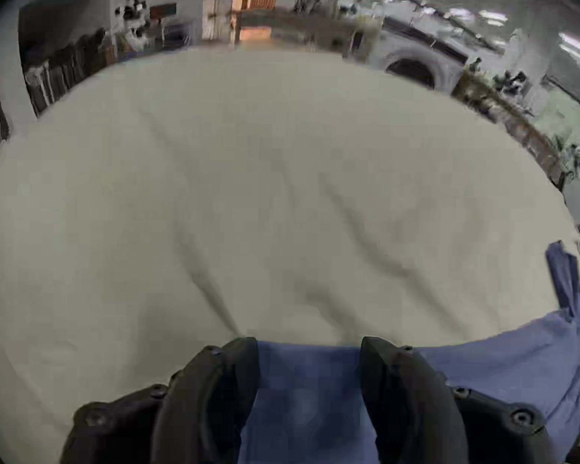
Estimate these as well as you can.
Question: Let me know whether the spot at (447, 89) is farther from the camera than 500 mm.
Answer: yes

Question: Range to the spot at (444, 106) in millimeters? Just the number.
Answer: 483

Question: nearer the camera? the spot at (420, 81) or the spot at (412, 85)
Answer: spot at (412, 85)

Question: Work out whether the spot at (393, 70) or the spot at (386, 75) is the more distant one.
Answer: spot at (393, 70)

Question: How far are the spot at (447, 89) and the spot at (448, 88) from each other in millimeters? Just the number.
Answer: 14

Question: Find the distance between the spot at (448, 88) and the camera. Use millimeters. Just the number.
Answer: 927

